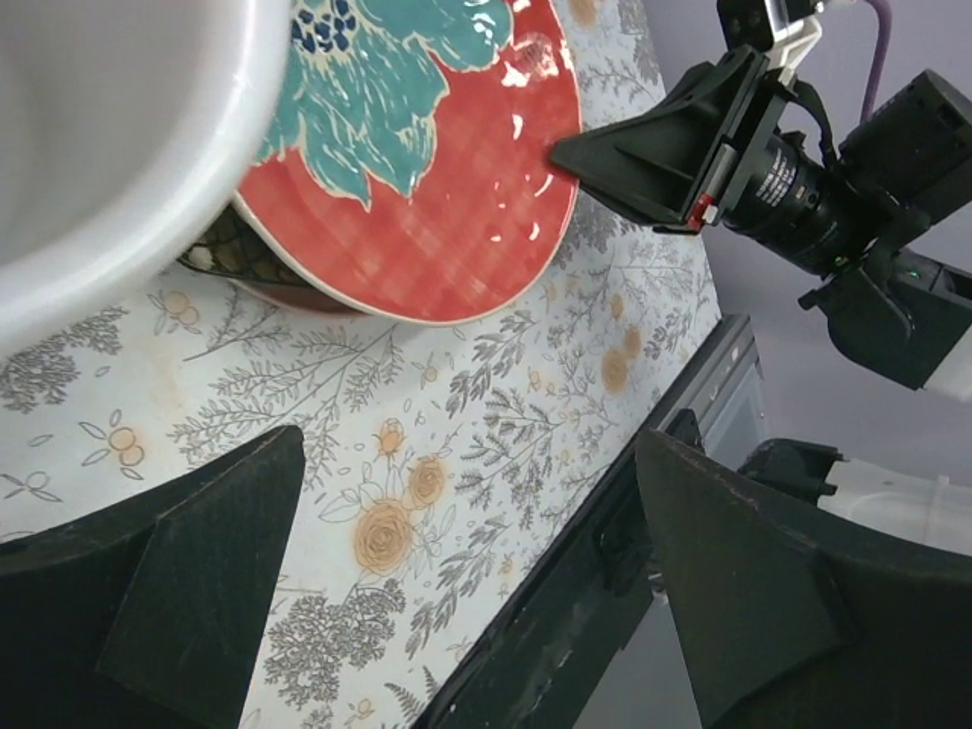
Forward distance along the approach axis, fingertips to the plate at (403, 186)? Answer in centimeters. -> 16.1
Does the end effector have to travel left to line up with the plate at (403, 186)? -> Yes
